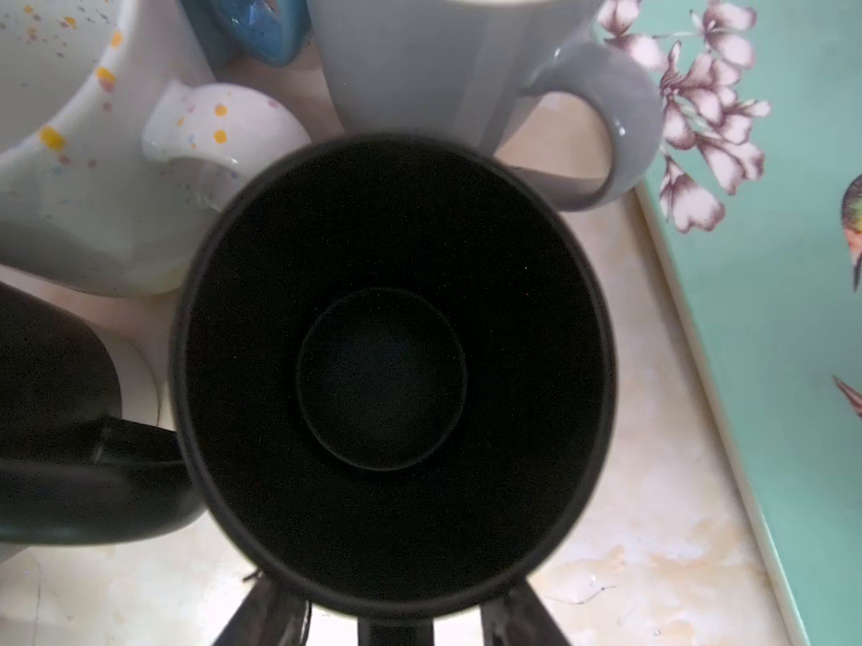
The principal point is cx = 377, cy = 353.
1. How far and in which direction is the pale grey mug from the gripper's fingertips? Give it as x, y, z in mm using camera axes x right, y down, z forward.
(10, -108, -4)
